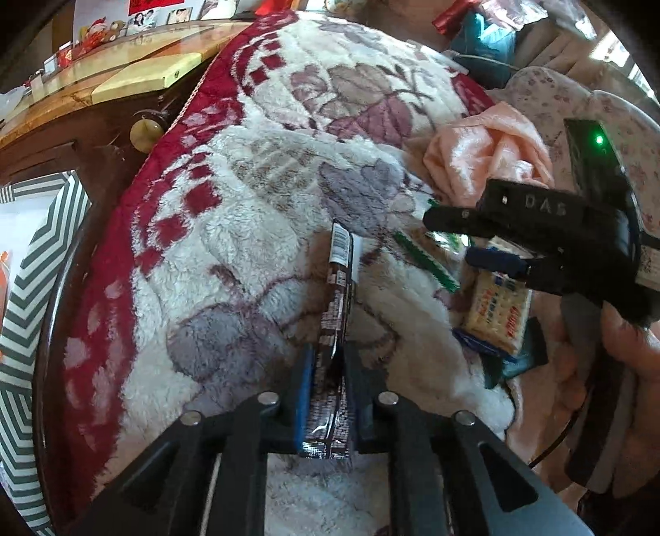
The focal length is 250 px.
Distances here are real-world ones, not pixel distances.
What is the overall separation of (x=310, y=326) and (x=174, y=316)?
0.079m

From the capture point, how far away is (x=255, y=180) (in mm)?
179

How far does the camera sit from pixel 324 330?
13.2 centimetres

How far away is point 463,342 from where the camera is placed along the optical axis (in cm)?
17.7

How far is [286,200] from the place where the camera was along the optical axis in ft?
0.584

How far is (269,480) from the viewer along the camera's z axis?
9.7 centimetres

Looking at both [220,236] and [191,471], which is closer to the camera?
[191,471]

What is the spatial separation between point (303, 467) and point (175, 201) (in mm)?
188

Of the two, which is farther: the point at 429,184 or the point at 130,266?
the point at 429,184

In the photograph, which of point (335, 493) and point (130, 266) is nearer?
point (335, 493)

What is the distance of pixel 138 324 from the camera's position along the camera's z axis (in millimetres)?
115

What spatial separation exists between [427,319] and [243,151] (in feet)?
0.676

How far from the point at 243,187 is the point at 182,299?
0.311 ft

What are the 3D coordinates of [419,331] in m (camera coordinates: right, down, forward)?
(0.064, 0.033, 0.164)

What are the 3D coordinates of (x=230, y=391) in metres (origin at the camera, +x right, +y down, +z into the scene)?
(-0.047, 0.053, 0.110)

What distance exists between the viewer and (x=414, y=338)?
16.0cm

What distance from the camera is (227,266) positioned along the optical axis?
144 millimetres

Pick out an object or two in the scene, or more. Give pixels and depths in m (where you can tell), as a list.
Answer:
- grey-and-white chevron-patterned box (29, 289)
- round pale knob (145, 133): 0.303 m
- dark wooden cabinet (103, 136)
- fleecy white blanket (256, 231): 0.159 m
